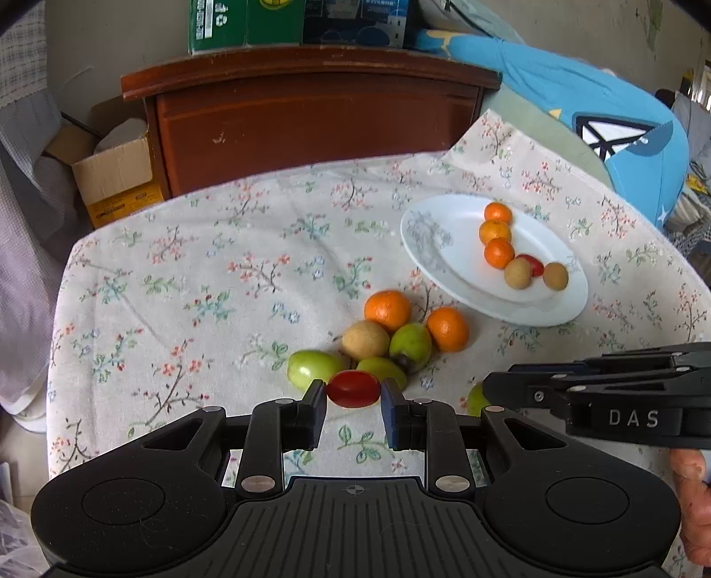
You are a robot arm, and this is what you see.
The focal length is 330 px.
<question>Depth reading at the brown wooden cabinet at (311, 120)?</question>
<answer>33.9 cm.</answer>
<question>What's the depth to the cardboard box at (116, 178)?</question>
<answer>35.5 cm.</answer>
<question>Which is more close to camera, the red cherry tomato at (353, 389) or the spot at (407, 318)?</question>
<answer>The red cherry tomato at (353, 389).</answer>
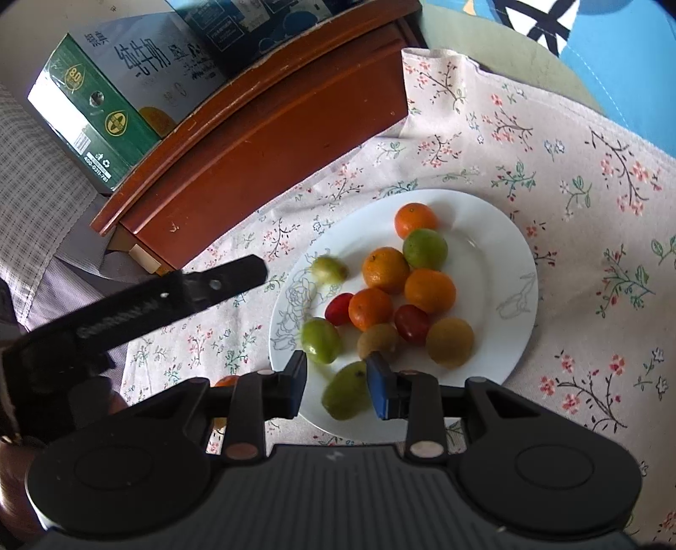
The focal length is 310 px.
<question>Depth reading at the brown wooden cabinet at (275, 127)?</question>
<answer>31.9 cm.</answer>
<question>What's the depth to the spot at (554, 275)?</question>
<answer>16.9 cm.</answer>
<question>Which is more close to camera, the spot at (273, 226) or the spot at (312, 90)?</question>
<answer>The spot at (312, 90).</answer>
